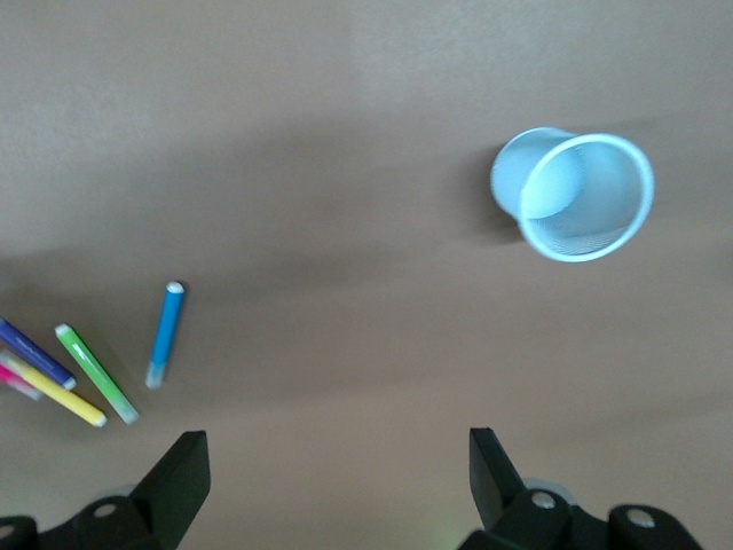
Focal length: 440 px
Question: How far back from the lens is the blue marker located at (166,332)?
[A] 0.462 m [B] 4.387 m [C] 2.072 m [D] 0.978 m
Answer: A

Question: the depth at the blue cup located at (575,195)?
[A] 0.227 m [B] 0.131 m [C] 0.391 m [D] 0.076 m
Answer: C

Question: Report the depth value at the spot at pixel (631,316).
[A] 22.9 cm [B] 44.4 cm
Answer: B

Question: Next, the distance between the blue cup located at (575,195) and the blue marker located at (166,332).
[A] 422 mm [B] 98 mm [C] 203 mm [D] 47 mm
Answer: A

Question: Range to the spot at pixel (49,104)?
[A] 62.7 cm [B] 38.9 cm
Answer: B

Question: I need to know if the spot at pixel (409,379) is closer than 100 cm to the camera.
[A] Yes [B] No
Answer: A

